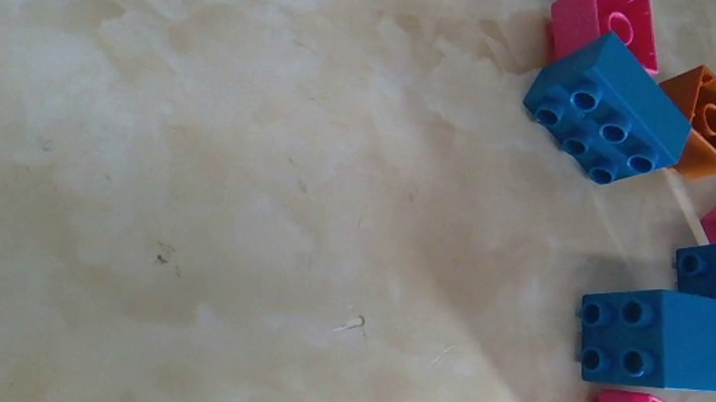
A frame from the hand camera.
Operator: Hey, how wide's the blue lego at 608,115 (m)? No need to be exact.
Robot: 0.05 m
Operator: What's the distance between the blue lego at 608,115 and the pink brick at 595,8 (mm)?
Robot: 40 mm
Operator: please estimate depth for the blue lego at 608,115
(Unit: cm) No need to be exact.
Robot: 18 cm
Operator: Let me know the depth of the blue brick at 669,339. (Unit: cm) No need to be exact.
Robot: 17 cm
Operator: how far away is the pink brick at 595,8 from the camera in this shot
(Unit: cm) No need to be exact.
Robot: 19 cm
